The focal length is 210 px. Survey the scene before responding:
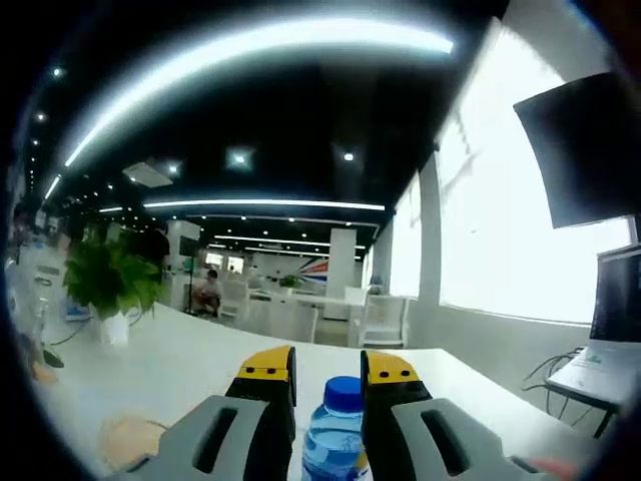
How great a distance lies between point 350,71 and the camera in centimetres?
159.3

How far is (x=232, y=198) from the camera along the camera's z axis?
13.251 ft

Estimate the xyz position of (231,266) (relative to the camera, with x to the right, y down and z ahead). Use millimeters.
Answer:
(-2457, 467, 4920)

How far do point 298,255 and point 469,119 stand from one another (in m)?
4.54

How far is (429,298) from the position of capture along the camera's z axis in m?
2.18

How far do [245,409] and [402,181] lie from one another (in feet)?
12.96

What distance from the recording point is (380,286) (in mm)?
4636

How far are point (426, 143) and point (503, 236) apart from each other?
2065mm

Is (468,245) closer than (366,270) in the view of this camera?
Yes

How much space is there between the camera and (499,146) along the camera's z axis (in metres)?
1.01

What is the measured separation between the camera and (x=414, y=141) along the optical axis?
2.60 metres

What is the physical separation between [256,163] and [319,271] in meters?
2.93

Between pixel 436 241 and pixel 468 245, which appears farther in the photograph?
pixel 436 241

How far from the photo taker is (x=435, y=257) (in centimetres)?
221.7

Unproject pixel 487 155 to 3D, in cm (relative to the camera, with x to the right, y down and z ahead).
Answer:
(121.4, -70.7, 118.3)

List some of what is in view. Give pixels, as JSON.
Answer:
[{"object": "dark monitor", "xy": [591, 150]}, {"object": "wooden disc", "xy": [125, 439]}, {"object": "laptop", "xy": [606, 351]}, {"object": "potted plant", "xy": [108, 286]}, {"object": "blue-capped Mizone bottle", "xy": [340, 431]}]

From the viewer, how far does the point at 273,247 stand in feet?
17.03

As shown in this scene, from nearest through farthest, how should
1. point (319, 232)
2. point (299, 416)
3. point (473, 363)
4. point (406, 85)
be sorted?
point (299, 416) → point (473, 363) → point (406, 85) → point (319, 232)
